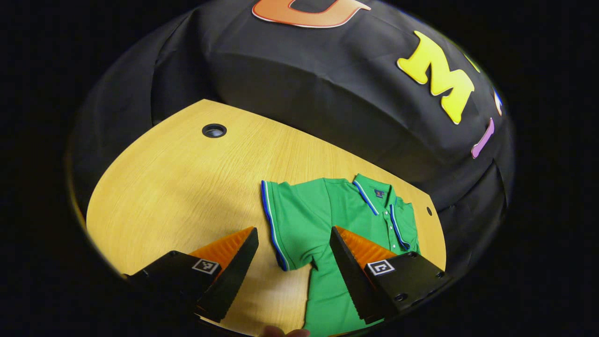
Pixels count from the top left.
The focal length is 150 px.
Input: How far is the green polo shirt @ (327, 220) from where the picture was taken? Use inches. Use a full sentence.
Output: In camera coordinates, the green polo shirt @ (327, 220) has a depth of 9.2 in.
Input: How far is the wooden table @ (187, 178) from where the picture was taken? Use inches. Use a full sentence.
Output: In camera coordinates, the wooden table @ (187, 178) has a depth of 6.8 in.
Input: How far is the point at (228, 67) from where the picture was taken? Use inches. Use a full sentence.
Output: In camera coordinates, the point at (228, 67) has a depth of 10.4 in.
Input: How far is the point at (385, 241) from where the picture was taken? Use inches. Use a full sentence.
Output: In camera coordinates, the point at (385, 241) has a depth of 9.3 in.
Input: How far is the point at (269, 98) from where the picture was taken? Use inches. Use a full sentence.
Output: In camera coordinates, the point at (269, 98) has a depth of 13.4 in.
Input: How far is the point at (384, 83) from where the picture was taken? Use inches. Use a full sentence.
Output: In camera coordinates, the point at (384, 83) has a depth of 10.5 in.
